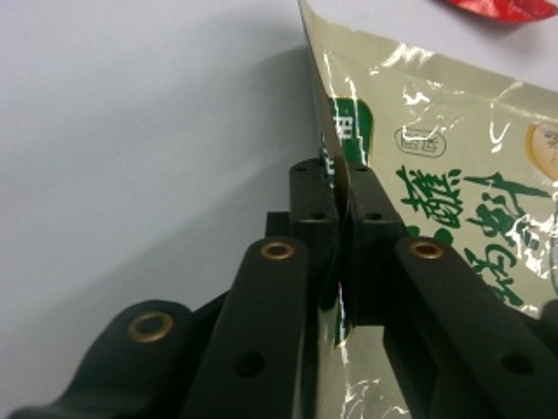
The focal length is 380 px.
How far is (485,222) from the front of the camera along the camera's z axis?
103 mm

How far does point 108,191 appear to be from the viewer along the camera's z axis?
101 millimetres

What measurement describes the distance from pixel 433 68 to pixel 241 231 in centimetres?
8.2

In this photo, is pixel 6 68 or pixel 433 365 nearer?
pixel 433 365

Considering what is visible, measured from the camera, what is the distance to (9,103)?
0.334 feet

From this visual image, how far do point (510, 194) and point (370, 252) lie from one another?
56 millimetres

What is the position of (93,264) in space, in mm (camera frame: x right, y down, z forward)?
(-46, 14, 96)

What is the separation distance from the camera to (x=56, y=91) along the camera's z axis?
10.5 centimetres

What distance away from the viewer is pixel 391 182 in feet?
0.338

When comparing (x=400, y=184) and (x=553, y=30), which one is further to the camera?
(x=553, y=30)

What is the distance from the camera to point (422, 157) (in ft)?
0.350

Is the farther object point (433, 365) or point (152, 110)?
point (152, 110)

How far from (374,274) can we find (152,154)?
0.067 meters

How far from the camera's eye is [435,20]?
143 millimetres

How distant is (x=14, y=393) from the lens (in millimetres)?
86

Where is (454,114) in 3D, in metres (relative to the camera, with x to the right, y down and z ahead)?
(0.056, -0.030, 0.117)

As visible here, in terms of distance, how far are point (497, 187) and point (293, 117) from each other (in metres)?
0.064
